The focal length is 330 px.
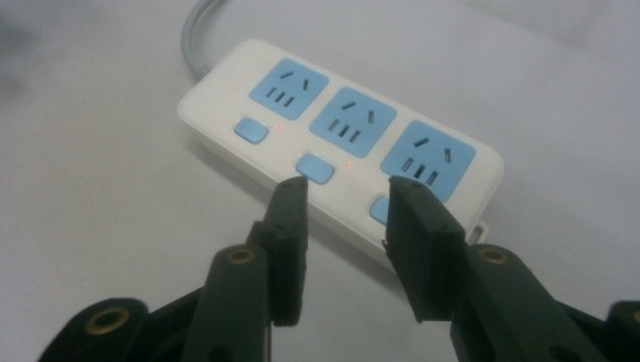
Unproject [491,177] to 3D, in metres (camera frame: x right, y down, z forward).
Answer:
(0.077, -0.002, 0.147)

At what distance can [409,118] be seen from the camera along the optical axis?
6.49 inches

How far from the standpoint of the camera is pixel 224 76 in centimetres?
19.2

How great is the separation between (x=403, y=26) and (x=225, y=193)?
0.557ft

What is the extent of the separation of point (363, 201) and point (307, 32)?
0.15 meters

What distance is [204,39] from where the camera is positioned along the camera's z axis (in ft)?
0.81

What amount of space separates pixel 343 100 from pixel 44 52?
257 millimetres

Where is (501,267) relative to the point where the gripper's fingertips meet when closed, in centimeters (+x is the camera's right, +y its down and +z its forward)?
(2.8, 1.1, -4.7)

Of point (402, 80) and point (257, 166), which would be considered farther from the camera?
point (402, 80)

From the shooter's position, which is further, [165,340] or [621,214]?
[621,214]

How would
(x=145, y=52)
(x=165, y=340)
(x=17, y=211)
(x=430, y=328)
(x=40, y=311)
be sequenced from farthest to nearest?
1. (x=145, y=52)
2. (x=17, y=211)
3. (x=40, y=311)
4. (x=430, y=328)
5. (x=165, y=340)

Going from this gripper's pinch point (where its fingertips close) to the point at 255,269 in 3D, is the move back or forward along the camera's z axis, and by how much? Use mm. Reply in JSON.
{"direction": "back", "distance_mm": 46}

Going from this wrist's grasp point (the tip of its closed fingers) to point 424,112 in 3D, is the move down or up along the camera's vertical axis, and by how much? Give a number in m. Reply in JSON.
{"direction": "up", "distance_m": 0.048}

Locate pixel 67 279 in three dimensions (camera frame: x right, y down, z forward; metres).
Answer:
(-0.137, 0.054, 0.177)

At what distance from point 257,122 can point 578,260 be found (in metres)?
0.17

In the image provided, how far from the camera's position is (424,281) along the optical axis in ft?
0.24

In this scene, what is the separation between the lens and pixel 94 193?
199 millimetres

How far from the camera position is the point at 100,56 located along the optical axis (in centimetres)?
25.3

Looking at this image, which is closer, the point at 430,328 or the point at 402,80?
the point at 430,328

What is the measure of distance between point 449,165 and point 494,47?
118 mm

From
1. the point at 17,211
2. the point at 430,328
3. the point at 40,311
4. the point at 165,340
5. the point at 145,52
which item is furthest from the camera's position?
the point at 145,52

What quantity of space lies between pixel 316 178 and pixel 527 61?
0.16 meters

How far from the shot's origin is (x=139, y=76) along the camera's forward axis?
9.40 inches

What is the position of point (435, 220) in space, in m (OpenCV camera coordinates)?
(0.027, 0.009, 0.076)

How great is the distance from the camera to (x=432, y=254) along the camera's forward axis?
7.2 centimetres

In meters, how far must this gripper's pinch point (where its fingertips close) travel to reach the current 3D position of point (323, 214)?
0.04

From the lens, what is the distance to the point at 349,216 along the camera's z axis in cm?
14.6
